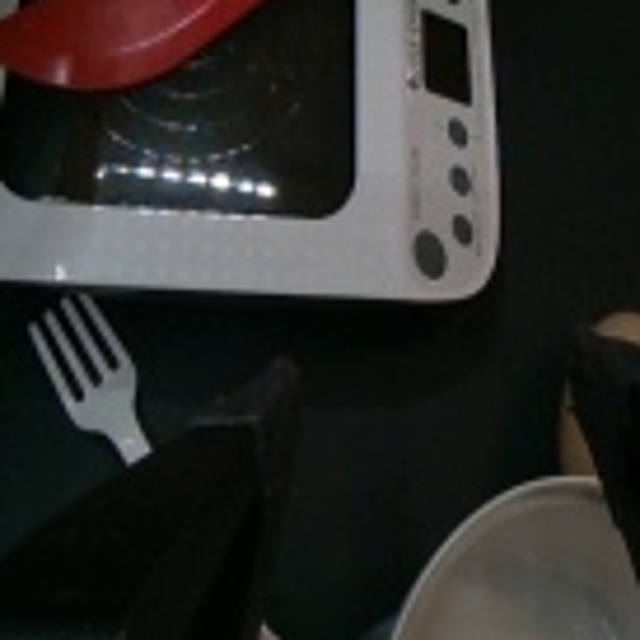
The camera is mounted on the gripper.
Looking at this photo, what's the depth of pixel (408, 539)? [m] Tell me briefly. It's about 0.251 meters away.
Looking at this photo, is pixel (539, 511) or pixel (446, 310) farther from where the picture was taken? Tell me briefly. My answer is pixel (446, 310).
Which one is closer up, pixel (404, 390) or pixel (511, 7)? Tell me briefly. Should be pixel (404, 390).
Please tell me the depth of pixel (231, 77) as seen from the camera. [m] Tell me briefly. About 0.253 meters.
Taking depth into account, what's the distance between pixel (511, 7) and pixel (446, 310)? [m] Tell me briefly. 0.111 meters
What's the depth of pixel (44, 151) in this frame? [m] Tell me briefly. It's about 0.243 meters away.
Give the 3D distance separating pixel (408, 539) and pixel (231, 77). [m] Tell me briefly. About 0.133 meters apart.
